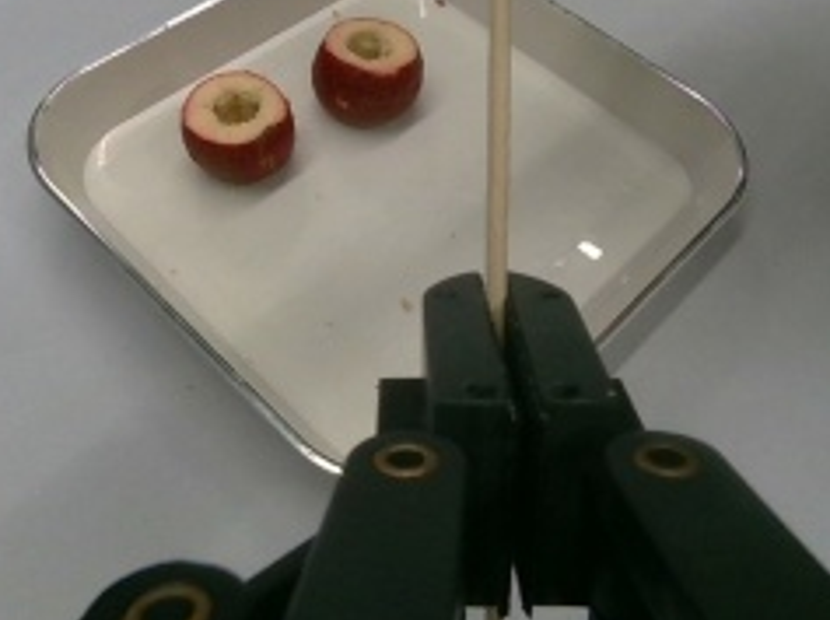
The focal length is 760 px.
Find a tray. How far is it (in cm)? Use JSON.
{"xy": [292, 264], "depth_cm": 19.6}
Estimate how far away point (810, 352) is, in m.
0.20
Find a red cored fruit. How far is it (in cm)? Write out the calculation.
Pixel: (236, 110)
Edge pixels: (183, 127), (292, 127)
Size in the image = 292 - 183 = 109 px
Real size ≈ 2.7 cm
Distance from the camera = focal length · real size / size in the image = 760 · 2.7 / 109 = 18.8 cm
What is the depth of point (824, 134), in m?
0.24
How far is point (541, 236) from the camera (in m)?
0.21
